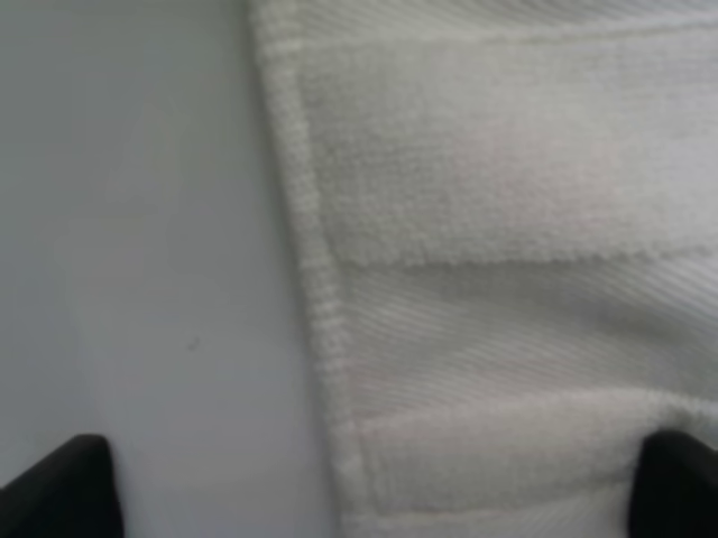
1. How far is the spot at (539, 395) from me, looking through this camera, in mm? Tell me briefly.
Around 104 mm.
2. If I'm looking through this camera, how far away is the spot at (219, 271), in mm? Tell me briefly.
That's 98 mm.
3. How far away does the spot at (175, 379) sit from the point where this was shot, in mm? Tell me briefly.
That's 106 mm.
4. distance from camera to the spot at (159, 386), in mm? Tell me briefly.
The spot at (159, 386) sits about 106 mm away.
